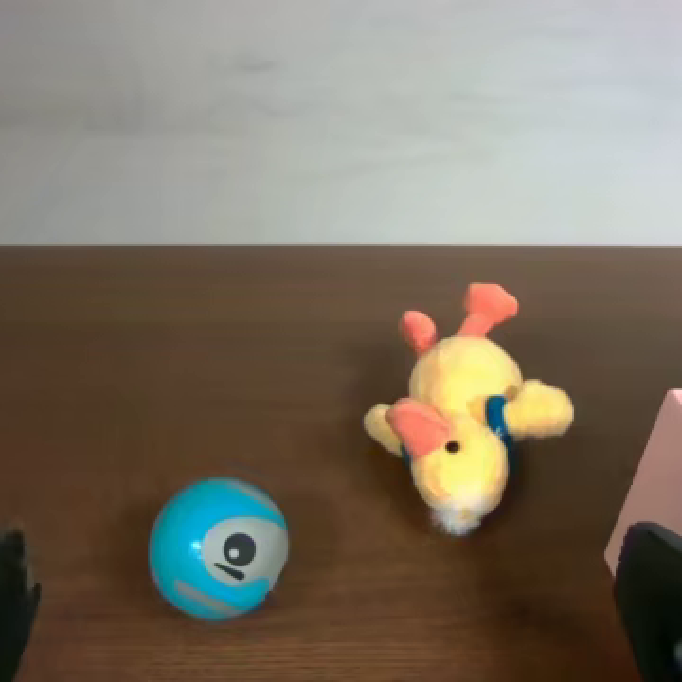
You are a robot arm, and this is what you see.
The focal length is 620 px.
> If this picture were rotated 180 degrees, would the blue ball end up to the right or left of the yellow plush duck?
Right
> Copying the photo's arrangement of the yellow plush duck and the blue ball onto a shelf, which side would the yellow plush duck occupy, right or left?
Right
